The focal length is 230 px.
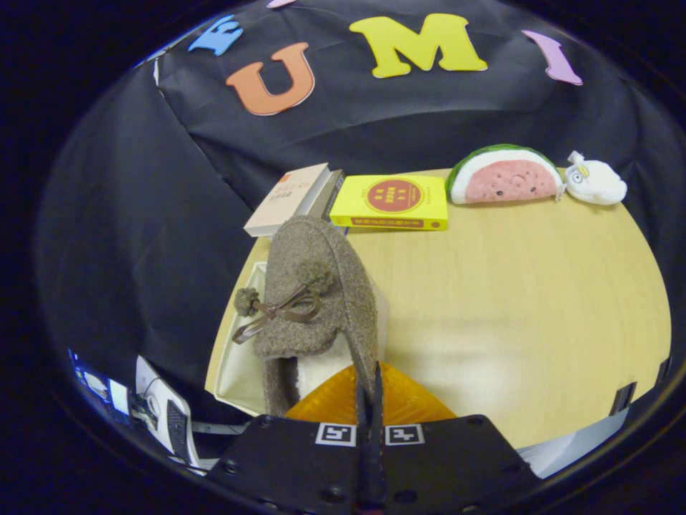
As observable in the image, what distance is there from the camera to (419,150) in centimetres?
68.0

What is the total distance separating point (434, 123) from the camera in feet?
1.896

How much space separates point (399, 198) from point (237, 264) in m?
0.869

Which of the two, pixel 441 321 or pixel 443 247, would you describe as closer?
pixel 441 321

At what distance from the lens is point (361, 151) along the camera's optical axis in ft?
2.438

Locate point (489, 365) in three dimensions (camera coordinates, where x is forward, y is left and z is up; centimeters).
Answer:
(25.9, -21.4, -19.1)

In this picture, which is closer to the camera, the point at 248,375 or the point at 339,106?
the point at 248,375

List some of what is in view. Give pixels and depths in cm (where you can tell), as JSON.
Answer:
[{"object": "yellow book", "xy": [390, 202], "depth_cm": 51.1}, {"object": "fuzzy grey-brown shoe", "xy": [315, 286]}, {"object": "white storage box", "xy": [235, 368], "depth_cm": 29.3}, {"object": "watermelon plush", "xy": [504, 177], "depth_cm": 38.8}, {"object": "white plush toy", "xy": [595, 182]}, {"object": "wooden table", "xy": [522, 300], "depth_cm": 30.3}]

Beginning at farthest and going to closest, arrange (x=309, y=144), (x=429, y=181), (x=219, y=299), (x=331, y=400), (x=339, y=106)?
(x=219, y=299) → (x=309, y=144) → (x=339, y=106) → (x=429, y=181) → (x=331, y=400)

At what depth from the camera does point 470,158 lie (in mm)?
427

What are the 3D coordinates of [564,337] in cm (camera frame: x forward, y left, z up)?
(21.8, -35.6, -15.4)

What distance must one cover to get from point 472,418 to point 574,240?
21.26 inches

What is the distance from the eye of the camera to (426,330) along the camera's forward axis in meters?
0.347

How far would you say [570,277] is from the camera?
0.905 ft

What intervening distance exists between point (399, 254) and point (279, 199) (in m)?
0.366

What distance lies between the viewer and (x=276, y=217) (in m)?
0.537

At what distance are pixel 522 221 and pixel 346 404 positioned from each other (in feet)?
1.802

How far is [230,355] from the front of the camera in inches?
11.77
